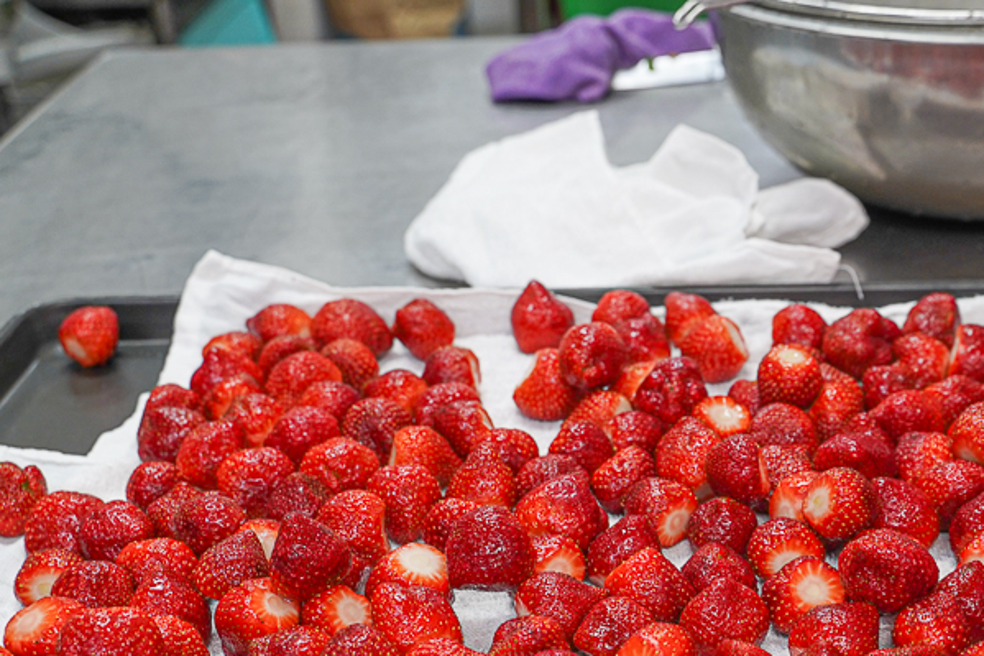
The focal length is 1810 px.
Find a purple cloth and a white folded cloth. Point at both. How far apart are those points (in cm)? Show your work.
Purple cloth: pixel (588, 55), depth ≈ 104.0 cm
White folded cloth: pixel (626, 216), depth ≈ 85.1 cm
Gap in the image plane ≈ 12.3 cm
Depth gap = 104.0 - 85.1 = 18.9 cm
Total distance = sqrt(gap in the image plane^2 + depth gap^2) = sqrt(12.3^2 + 18.9^2) = 22.5 cm
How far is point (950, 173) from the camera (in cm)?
79.9
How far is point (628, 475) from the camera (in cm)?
68.0
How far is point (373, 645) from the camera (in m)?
0.587
